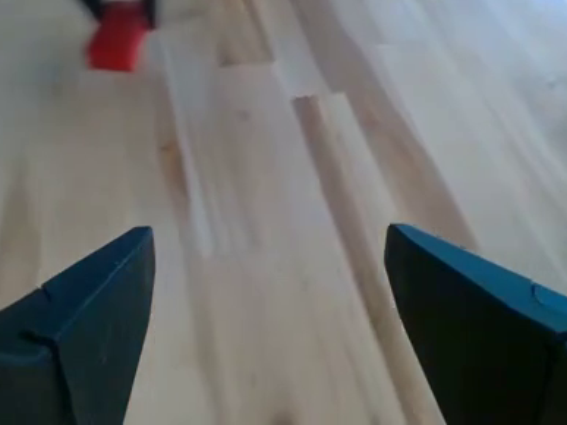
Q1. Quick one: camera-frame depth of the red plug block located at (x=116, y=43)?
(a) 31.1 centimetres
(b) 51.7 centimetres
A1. (a) 31.1 centimetres

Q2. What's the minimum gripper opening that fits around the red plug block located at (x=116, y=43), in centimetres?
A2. 3.1 centimetres

